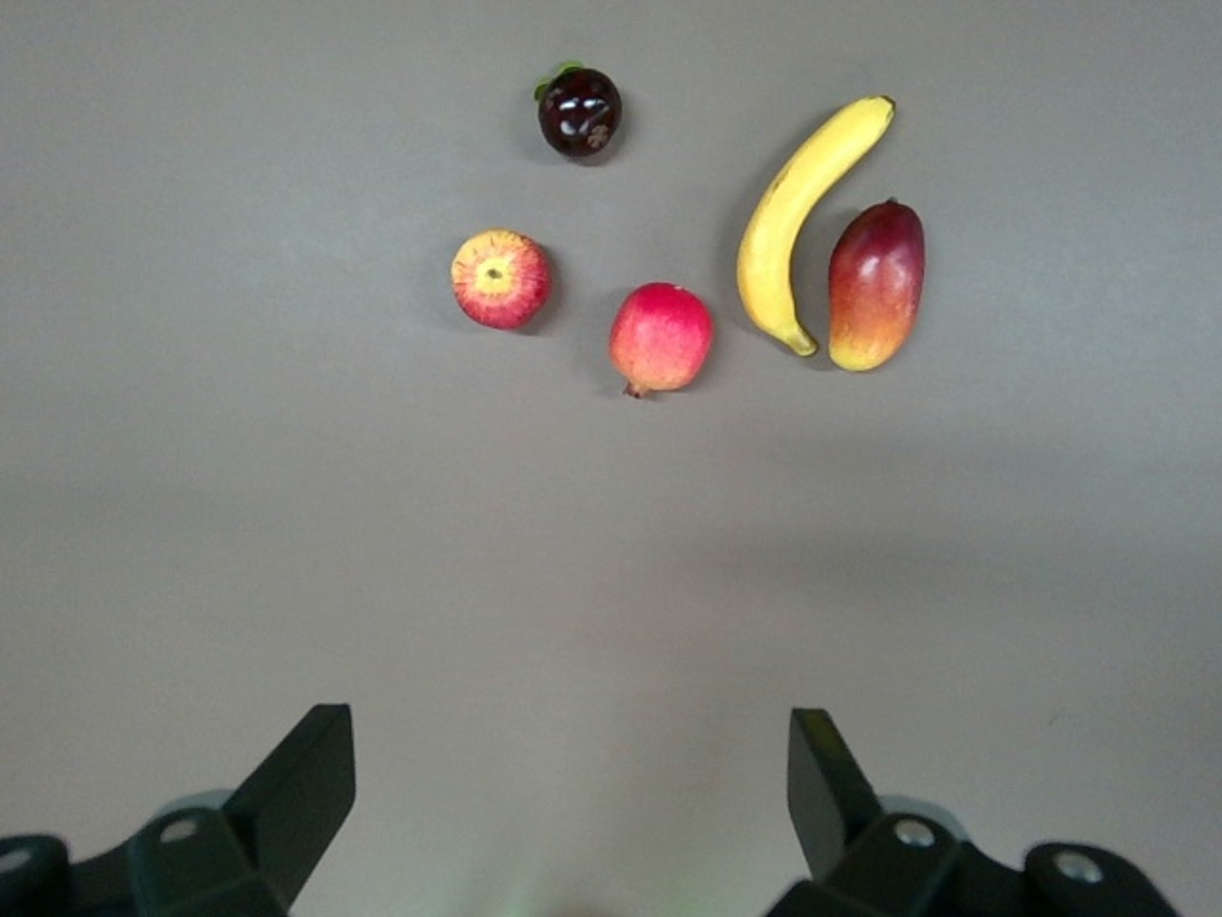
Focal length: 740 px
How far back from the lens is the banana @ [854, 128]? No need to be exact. roughly 21 inches
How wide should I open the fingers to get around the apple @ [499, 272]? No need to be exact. roughly 3 inches
